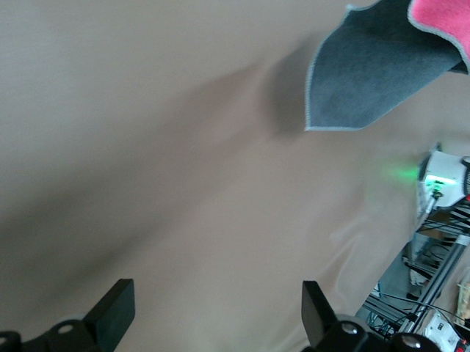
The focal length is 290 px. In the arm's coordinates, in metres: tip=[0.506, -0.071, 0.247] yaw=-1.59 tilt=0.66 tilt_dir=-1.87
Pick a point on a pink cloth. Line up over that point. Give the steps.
Pink cloth: pixel (444, 18)
Where the gripper would land: (110, 190)
Offset right in the picture ≈ 0.309 m
Offset up in the picture ≈ 0.187 m
Picture right, in the arm's axes = (cos(yaw), sin(yaw)) = (cos(-1.59), sin(-1.59)) = (-0.019, -1.000)
Picture up, in the arm's axes = (-sin(yaw), cos(yaw)) = (1.000, -0.019)
Move = offset right × picture right + offset up × picture up = 0.309 × (-0.019, -1.000) + 0.187 × (1.000, -0.019) = (0.181, -0.313) m
Goal = tip + move = (0.506, -0.071) + (0.181, -0.313) = (0.687, -0.384) m
Distance to move = √(0.181² + (-0.313)²) = 0.362 m
Lined up before the move (within 0.02 m)? 0.362 ≥ 0.02, so no
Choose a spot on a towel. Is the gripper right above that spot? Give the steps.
Towel: pixel (376, 60)
Where the gripper would land: (110, 190)
Offset right in the picture ≈ 0.292 m
Offset up in the picture ≈ 0.152 m
Picture right, in the arm's axes = (cos(yaw), sin(yaw)) = (cos(-1.59), sin(-1.59)) = (-0.019, -1.000)
Picture up, in the arm's axes = (-sin(yaw), cos(yaw)) = (1.000, -0.019)
Move = offset right × picture right + offset up × picture up = 0.292 × (-0.019, -1.000) + 0.152 × (1.000, -0.019) = (0.146, -0.295) m
Goal = tip + move = (0.506, -0.071) + (0.146, -0.295) = (0.652, -0.366) m
Distance to move = √(0.146² + (-0.295)²) = 0.329 m
Lined up (within 0.02 m)? 0.329 ≥ 0.02, so no
